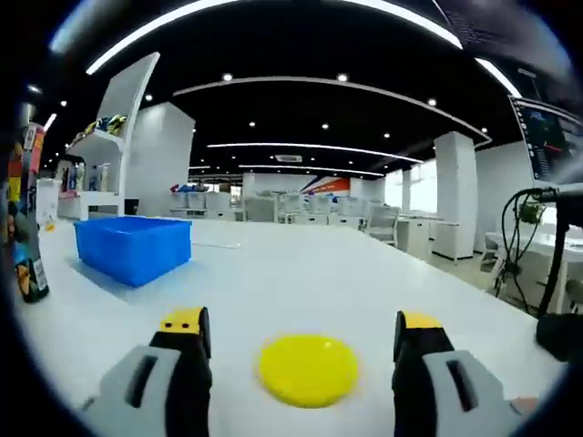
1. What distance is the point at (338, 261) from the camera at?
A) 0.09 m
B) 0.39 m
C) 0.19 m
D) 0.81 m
B
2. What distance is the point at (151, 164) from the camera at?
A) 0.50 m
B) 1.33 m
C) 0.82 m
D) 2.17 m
D
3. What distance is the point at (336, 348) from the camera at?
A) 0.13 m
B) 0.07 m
A
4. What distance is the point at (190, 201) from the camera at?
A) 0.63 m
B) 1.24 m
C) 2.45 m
C
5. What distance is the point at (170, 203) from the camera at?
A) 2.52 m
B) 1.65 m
A
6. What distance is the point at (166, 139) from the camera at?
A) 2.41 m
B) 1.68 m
A
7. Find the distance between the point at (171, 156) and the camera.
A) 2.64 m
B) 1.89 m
A
